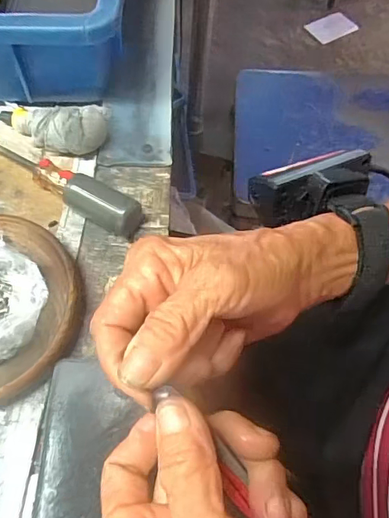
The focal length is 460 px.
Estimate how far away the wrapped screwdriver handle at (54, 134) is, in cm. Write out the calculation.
Opposite edges: (11, 125), (109, 121)
Actual size ≈ 6.8 cm
Apparent size = √((109 - 11)² + (125 - 121)²) = 98 px
Depth = focal length × actual size / apparent size = 460 × 6.8 / 98 = 31.9 cm
